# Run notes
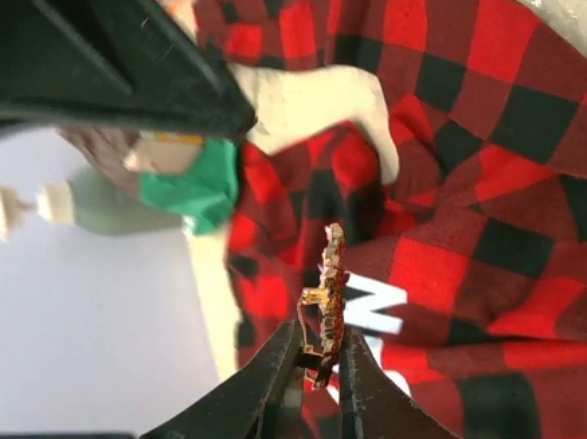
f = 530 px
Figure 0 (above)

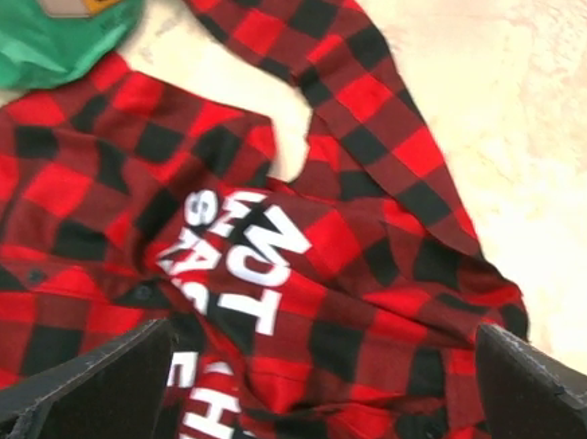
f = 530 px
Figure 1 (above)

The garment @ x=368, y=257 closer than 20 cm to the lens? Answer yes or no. no
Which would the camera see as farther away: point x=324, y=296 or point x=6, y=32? point x=6, y=32
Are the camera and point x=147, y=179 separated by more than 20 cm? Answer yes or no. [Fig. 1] yes
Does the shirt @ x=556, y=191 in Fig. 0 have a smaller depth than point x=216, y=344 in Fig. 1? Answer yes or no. yes
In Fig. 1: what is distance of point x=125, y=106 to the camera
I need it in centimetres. 47.2 cm
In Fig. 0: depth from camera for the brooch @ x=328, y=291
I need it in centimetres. 12.8 cm
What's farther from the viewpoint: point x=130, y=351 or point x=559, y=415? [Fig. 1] point x=130, y=351
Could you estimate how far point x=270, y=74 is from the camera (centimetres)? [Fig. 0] 48.2 cm
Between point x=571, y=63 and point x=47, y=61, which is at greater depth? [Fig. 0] point x=571, y=63
